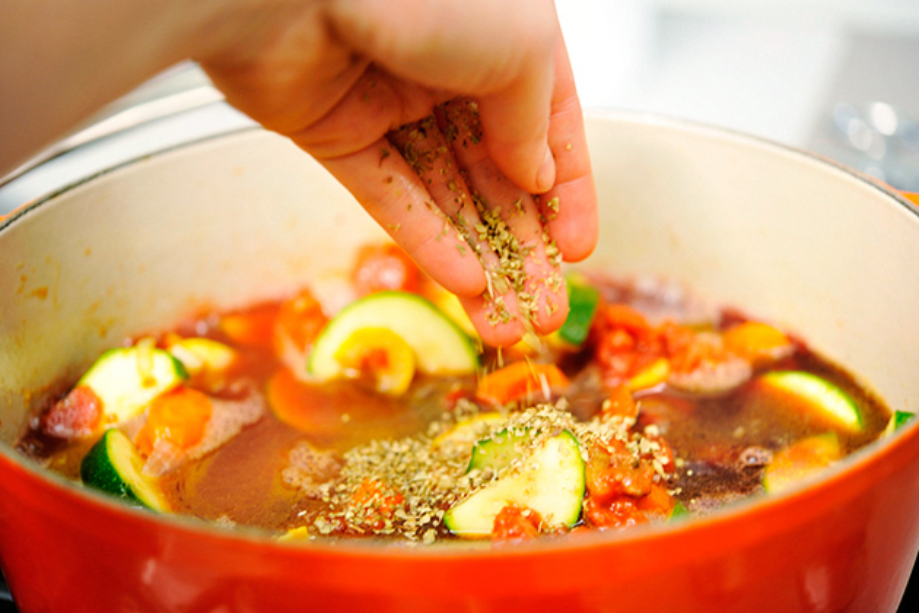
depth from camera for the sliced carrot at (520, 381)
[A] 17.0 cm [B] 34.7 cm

B

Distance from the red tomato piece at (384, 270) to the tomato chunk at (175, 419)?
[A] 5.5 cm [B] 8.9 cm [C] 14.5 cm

B

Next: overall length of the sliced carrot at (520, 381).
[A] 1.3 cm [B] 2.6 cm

B

